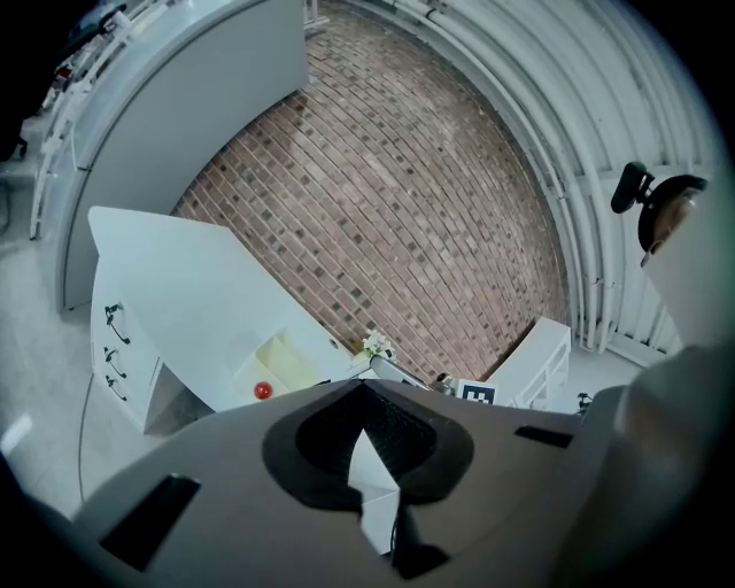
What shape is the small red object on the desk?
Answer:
It is round.
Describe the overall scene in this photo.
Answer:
A wide, fisheye view from a gripper shows a white desk with drawers standing in front of a brick wall. A pale tray and some small items sit on the desk, with a grey partition to the left and white pipes overhead to the right. The dark and grey parts of the gripper fill the bottom of the view.
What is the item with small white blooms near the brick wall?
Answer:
It is a bunch of white flowers.
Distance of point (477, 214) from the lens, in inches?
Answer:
Around 31.5 inches.
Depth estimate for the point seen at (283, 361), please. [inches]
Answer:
11.5 inches from the camera.
